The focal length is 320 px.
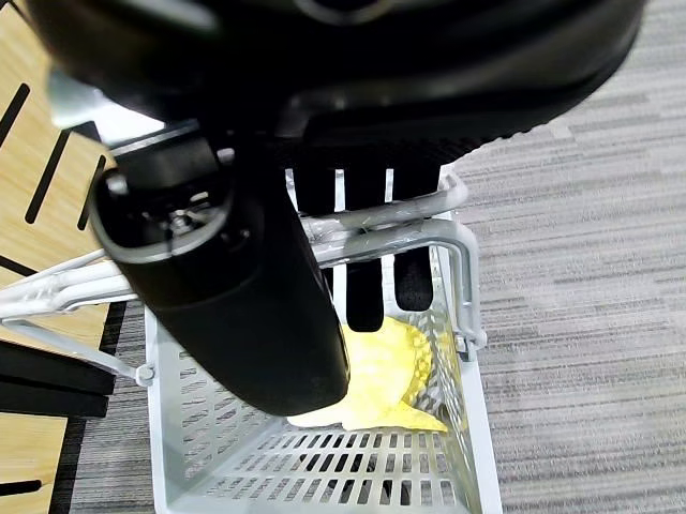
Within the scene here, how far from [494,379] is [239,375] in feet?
1.919

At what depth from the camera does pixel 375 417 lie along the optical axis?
14.23 inches

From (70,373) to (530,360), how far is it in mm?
816

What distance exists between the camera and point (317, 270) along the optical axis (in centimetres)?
7.5

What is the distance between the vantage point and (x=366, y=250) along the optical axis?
96mm

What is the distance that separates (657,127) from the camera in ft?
2.389

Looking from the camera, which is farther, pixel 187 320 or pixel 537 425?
pixel 537 425

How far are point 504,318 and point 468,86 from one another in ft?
2.072

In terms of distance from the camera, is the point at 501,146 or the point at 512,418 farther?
the point at 501,146

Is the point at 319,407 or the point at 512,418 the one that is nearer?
the point at 319,407

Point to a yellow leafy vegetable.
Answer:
(388,373)

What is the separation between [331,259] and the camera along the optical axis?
96 millimetres

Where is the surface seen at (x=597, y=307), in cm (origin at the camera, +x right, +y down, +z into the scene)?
(46.1, 7.4, 57.7)

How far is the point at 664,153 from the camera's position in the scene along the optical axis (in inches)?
27.37

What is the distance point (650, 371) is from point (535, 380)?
0.181m

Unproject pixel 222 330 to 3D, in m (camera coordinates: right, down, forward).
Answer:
(-0.024, 0.013, 0.066)

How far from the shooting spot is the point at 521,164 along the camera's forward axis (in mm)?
749

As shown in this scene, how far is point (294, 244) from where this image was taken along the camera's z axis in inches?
2.64
